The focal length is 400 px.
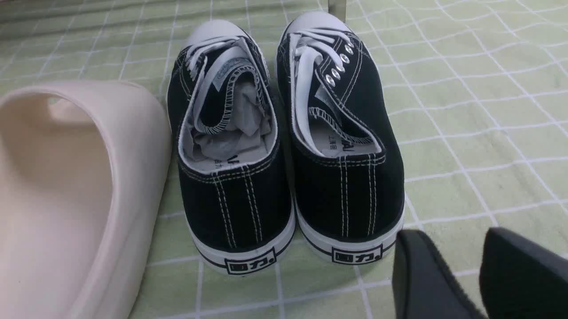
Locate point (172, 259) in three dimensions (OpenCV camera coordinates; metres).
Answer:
(-0.072, 0.062, 0.262)

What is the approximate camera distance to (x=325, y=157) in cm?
20.3

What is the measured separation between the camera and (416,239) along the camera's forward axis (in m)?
0.11

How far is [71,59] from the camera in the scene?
1.571 ft

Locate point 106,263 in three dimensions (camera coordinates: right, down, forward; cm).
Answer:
(-9.9, 5.6, 22.4)

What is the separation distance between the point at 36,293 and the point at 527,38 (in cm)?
48.8

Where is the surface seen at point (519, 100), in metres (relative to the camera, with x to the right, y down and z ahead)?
(0.204, -0.055, 0.350)

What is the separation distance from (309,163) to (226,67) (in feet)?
0.33

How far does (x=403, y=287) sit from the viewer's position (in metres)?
0.10

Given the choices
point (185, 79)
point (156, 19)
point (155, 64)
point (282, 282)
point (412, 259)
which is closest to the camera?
point (412, 259)

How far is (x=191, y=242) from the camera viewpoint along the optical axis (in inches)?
10.63

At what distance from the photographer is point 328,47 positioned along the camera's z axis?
0.30m

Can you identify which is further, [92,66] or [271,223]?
[92,66]

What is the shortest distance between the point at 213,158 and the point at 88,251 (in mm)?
97

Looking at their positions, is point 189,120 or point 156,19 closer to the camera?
point 189,120

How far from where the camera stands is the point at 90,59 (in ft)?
1.56

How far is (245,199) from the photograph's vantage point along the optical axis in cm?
21.0

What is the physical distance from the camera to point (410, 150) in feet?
1.04

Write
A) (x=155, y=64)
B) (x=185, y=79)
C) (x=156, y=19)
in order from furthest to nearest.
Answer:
(x=156, y=19) > (x=155, y=64) > (x=185, y=79)

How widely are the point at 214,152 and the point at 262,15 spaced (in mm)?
306

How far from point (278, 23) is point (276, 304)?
1.220 ft

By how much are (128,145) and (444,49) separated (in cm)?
32.9

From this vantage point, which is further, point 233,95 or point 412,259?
point 233,95
